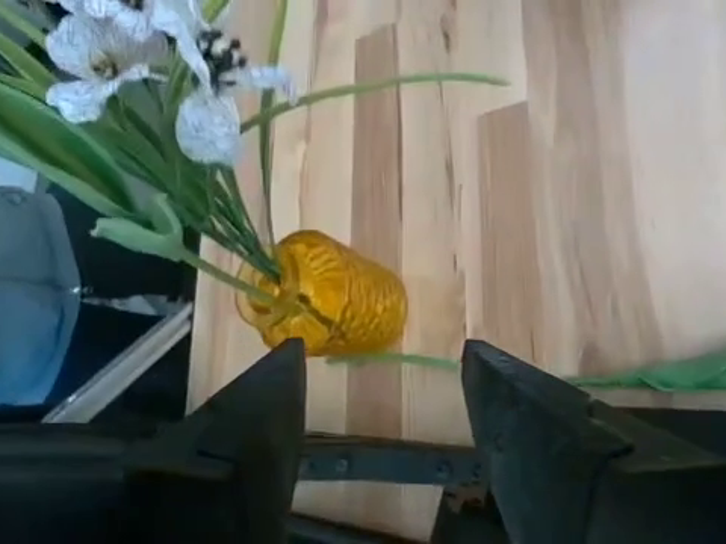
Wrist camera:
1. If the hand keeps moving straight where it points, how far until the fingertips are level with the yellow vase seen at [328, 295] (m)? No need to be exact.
0.14 m
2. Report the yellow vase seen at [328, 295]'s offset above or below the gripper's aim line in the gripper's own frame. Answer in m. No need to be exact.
0.05 m down
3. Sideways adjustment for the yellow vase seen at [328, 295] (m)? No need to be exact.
0.02 m to the left
